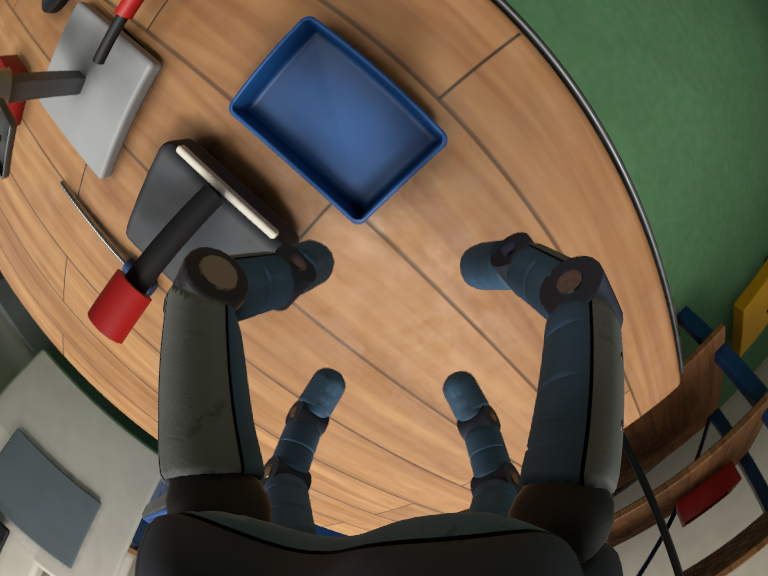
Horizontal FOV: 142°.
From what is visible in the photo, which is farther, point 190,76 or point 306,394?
point 190,76

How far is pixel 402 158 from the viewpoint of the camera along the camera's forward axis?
24.1 cm

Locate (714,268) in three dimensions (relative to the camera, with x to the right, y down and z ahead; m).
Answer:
(2.040, -0.120, 1.114)

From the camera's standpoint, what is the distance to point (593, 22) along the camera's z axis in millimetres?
683

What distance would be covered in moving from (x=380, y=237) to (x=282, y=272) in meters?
0.199

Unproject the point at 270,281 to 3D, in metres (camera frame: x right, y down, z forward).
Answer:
(-0.031, -0.002, 0.082)

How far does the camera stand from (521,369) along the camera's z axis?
1.148ft

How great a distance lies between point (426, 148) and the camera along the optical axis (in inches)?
9.25

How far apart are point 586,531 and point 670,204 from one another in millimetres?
1721

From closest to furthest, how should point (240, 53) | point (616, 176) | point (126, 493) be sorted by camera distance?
point (240, 53), point (616, 176), point (126, 493)

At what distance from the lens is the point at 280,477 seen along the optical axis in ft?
0.341

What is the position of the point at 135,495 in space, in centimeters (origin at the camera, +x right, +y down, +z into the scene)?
(-175.8, 146.8, 132.0)

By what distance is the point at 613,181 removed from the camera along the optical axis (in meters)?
0.236

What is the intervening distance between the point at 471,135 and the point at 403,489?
59.2 centimetres

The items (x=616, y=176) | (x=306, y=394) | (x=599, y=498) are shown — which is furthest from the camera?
(x=616, y=176)

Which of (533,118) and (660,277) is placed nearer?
(533,118)

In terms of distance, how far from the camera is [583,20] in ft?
2.259

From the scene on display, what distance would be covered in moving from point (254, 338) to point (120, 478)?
92.54 inches

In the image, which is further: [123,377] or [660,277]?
[123,377]

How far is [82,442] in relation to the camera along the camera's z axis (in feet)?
4.033

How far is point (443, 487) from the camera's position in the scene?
0.505 metres

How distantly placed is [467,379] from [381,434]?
12.90 inches

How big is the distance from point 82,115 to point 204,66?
178 millimetres
